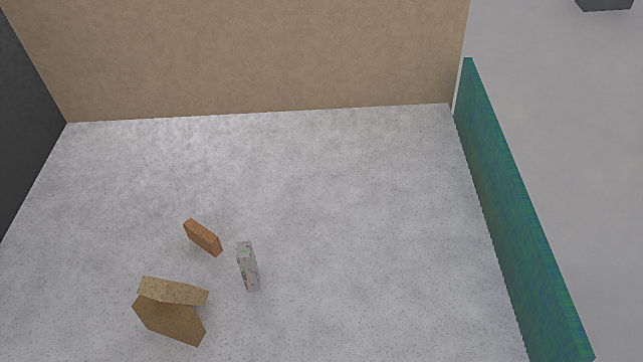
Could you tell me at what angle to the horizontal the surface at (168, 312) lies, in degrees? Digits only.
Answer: 1
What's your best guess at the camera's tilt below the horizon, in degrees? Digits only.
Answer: 47
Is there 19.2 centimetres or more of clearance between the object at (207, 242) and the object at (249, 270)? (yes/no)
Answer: no
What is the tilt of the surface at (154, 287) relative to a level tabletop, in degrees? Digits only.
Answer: 27
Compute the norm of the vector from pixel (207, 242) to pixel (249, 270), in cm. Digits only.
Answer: 13.6
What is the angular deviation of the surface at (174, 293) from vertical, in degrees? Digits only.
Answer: 0
